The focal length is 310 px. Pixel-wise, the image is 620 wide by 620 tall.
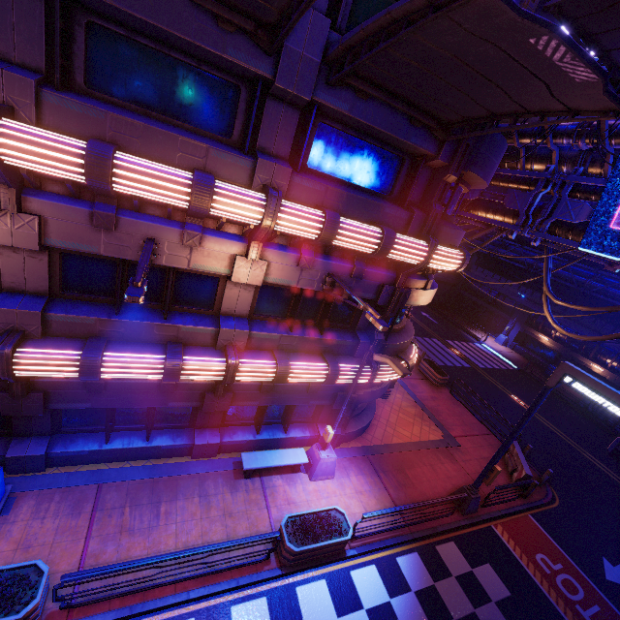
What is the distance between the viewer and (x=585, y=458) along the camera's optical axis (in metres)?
19.4

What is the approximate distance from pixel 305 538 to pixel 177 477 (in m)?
4.60

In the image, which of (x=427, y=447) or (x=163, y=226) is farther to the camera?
(x=427, y=447)

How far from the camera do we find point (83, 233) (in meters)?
6.95

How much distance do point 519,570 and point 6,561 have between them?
1575 centimetres

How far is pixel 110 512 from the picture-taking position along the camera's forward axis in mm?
8844

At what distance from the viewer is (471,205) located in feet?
52.4

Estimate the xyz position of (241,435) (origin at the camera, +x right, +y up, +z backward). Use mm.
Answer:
(-2601, -4777, -11805)

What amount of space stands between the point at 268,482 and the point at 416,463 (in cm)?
714

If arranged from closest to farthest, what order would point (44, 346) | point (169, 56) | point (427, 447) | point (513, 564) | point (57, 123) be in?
point (57, 123)
point (169, 56)
point (44, 346)
point (513, 564)
point (427, 447)

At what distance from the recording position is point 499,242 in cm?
3719

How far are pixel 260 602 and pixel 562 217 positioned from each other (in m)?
16.1

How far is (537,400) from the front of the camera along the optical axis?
35.7 ft

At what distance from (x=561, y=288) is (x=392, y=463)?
1195 inches

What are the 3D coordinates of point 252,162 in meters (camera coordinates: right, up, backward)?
(-1.38, 3.54, -7.44)

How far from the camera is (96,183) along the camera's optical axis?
233 inches

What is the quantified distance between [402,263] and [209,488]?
32.4 feet

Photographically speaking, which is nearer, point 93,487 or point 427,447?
point 93,487

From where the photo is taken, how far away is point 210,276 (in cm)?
910

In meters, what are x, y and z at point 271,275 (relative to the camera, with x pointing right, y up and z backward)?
(-1.11, 1.00, -8.98)

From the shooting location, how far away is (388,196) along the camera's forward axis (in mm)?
9672

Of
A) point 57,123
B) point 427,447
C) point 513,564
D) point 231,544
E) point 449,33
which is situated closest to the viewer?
point 449,33

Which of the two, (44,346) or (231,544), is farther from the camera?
(231,544)
